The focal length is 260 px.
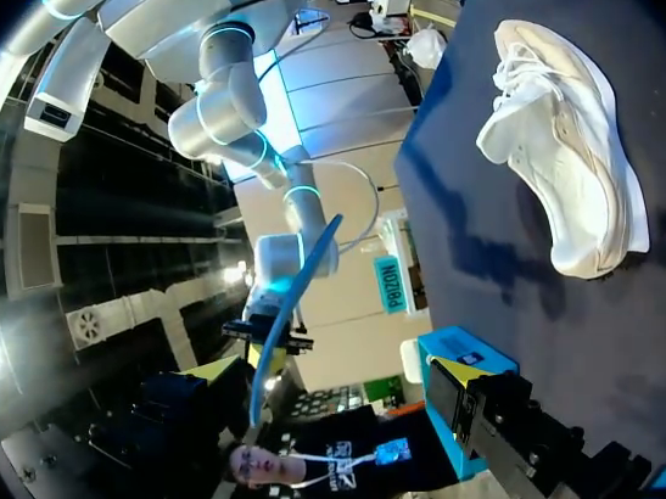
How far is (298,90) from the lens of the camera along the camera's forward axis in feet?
6.918

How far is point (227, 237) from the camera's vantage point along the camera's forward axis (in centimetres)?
698.6

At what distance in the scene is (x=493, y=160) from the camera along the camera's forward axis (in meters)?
0.176

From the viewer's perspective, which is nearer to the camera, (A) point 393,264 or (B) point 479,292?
(B) point 479,292

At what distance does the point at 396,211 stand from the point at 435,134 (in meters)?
1.277

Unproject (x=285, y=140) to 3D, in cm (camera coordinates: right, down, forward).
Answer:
(-37.3, -86.0, 187.7)

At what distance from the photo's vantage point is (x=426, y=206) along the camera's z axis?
0.797 meters

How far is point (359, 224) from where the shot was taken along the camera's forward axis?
7.408ft

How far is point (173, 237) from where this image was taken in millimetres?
5187

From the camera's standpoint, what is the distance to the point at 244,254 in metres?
7.124

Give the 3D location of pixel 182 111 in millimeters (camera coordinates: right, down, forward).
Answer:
(-276, -257, 363)

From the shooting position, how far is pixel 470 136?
1.369 ft

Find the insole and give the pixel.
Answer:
(291, 300)

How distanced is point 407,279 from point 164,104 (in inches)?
271.20

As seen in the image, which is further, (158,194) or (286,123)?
(158,194)

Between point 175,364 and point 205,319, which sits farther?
point 205,319

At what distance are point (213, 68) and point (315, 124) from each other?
1935mm

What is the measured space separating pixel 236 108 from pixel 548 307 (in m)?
0.600
